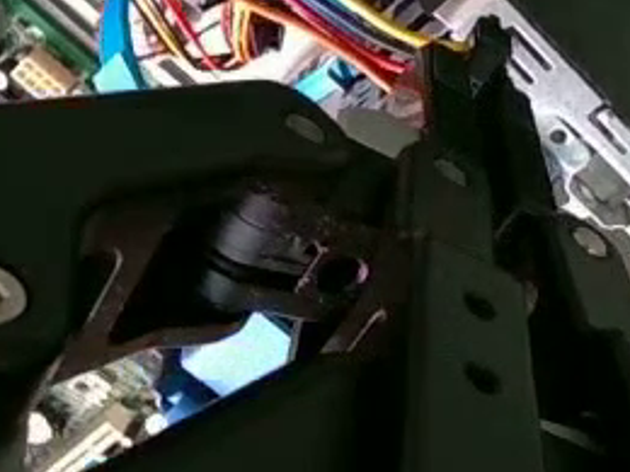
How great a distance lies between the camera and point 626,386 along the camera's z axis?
9.4cm

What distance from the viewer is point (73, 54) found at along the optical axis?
1.144ft

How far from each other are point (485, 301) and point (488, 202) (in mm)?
27

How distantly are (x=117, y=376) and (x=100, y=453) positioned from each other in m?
0.039

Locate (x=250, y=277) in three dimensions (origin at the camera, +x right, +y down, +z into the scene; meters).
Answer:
(-0.008, 0.005, 0.118)

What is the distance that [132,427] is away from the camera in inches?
17.40

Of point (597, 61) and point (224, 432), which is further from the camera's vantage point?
point (597, 61)

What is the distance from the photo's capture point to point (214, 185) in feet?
0.343

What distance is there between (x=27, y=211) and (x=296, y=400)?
1.13 inches

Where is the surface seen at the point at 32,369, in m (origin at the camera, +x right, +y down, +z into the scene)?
(-0.021, 0.010, 0.074)

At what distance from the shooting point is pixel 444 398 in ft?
0.261

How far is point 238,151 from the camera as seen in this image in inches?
4.23

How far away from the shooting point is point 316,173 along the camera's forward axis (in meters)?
0.114

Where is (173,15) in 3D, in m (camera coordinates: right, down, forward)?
(-0.040, -0.062, 0.271)

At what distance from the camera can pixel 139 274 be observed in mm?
107

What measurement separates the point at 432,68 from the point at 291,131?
0.041 m

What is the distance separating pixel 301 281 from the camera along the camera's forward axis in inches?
4.67

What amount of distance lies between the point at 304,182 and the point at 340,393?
0.033 meters

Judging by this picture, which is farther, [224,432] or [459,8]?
[459,8]
